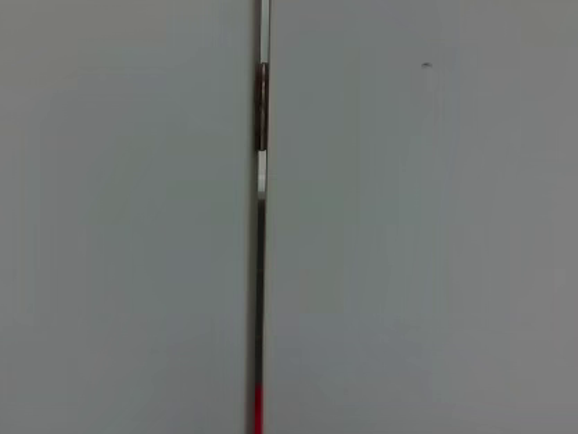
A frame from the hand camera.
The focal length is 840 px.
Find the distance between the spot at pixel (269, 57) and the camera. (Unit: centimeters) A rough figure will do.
41 centimeters

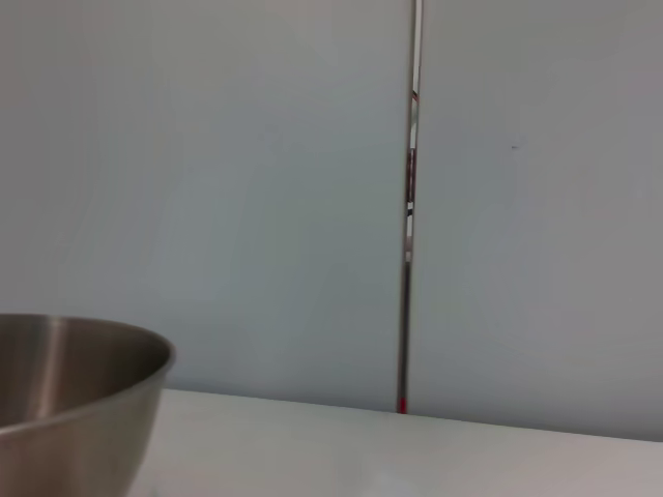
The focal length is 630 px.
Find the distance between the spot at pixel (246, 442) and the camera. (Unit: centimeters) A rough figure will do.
44 centimeters

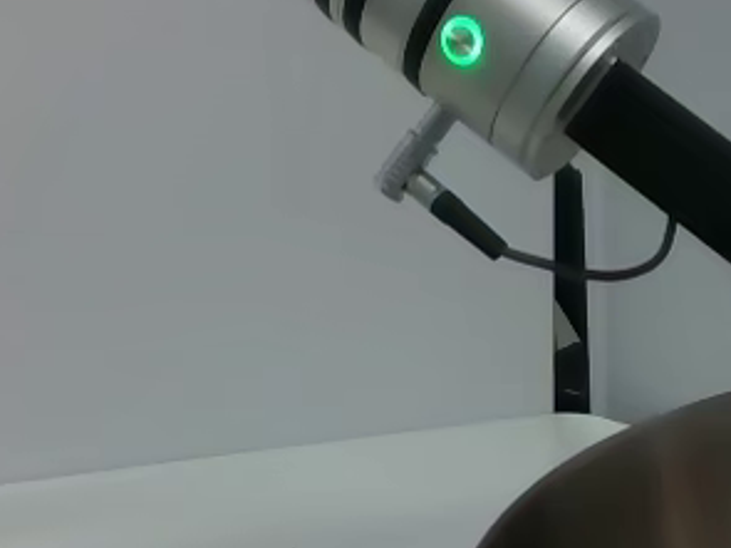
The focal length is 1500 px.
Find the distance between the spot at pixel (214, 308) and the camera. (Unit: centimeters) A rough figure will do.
93 centimeters

